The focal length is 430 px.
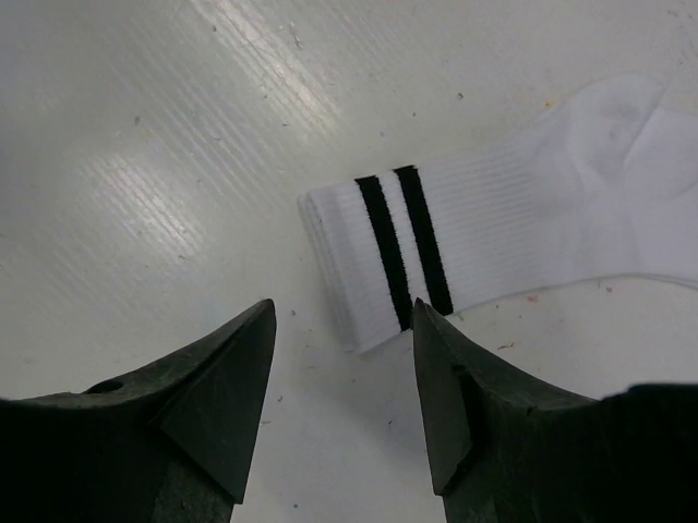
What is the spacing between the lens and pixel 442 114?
0.20 m

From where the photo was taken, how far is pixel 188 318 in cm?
19.6

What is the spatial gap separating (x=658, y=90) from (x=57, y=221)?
28.4 cm

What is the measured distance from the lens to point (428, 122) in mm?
195

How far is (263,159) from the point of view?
0.19 m

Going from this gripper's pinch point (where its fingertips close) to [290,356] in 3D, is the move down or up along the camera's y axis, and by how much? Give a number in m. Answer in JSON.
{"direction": "down", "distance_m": 0.028}

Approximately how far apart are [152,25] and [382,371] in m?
0.18

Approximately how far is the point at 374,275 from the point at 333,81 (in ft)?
0.29

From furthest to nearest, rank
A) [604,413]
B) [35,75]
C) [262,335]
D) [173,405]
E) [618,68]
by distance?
[618,68] > [35,75] > [262,335] > [173,405] > [604,413]

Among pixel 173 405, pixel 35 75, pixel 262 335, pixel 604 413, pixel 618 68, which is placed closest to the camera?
pixel 604 413

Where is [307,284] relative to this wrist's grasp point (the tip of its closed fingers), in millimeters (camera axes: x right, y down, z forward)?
(-18, -7, 50)

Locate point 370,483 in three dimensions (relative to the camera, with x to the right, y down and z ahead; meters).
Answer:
(0.006, 0.114, 0.217)

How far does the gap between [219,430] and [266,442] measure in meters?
0.13

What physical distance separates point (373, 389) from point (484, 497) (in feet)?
0.47

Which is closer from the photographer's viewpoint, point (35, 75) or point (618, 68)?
point (35, 75)

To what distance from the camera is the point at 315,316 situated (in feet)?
0.66

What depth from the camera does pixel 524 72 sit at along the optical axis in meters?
0.20

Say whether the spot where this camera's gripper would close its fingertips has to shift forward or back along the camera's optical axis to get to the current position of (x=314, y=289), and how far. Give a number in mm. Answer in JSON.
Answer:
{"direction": "forward", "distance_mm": 51}

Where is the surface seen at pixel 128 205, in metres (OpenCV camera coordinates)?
(-0.101, -0.024, 0.186)

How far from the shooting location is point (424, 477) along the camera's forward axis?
220 millimetres

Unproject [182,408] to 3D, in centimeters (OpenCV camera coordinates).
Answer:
(-3.0, 2.5, 7.2)

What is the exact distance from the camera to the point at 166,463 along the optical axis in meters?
0.07

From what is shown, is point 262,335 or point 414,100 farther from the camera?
point 414,100

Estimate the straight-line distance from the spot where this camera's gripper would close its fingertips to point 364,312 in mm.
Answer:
56

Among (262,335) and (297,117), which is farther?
(297,117)

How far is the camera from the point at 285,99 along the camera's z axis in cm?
18.7

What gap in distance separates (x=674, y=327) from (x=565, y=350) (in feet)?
0.20
